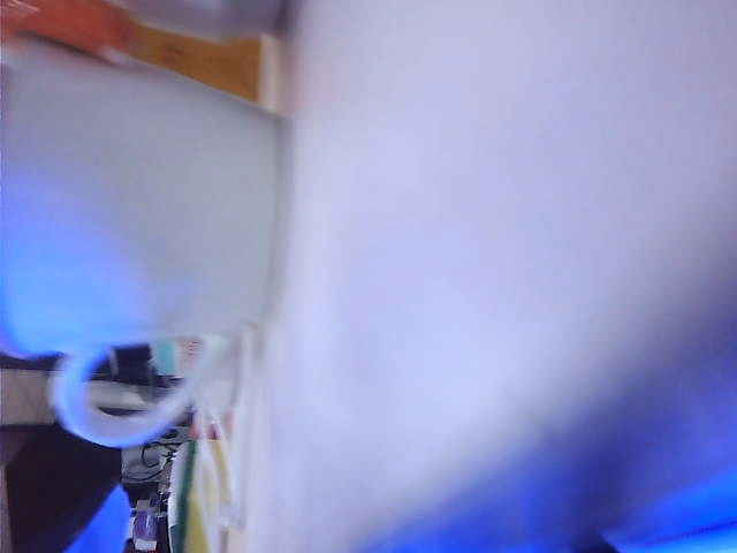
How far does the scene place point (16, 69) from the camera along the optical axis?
0.130 meters

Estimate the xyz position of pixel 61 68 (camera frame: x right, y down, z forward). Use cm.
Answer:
(-8.1, -5.3, 13.6)

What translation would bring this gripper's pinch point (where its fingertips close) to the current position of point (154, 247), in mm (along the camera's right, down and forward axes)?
(-52, -45, 49)

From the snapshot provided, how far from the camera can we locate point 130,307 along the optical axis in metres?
0.151

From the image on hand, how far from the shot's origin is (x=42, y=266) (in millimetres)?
134

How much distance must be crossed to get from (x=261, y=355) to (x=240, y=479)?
2.49 inches

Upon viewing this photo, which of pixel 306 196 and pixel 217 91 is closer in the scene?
pixel 306 196

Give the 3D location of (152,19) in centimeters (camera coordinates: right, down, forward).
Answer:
(-6.5, -7.5, 15.5)

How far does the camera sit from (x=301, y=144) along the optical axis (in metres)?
0.143

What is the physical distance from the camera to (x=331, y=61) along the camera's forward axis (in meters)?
0.111

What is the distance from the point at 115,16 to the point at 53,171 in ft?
0.157

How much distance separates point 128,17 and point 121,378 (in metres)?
1.336

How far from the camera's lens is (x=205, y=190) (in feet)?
0.483

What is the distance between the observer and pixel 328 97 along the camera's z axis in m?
0.111

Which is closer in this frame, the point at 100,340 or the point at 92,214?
the point at 92,214

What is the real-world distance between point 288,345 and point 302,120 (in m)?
0.062

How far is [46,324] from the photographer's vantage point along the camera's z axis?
0.145 metres

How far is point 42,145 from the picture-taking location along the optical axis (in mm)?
129

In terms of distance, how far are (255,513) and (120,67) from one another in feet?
0.516

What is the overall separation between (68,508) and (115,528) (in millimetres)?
1499

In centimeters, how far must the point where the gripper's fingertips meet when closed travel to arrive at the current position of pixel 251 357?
13.7

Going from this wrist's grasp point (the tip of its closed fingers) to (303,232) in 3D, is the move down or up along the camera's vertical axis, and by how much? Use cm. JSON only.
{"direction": "up", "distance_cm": 4.8}

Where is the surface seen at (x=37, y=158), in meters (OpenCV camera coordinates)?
(-0.082, -0.028, 0.128)

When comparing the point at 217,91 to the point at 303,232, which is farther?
the point at 217,91
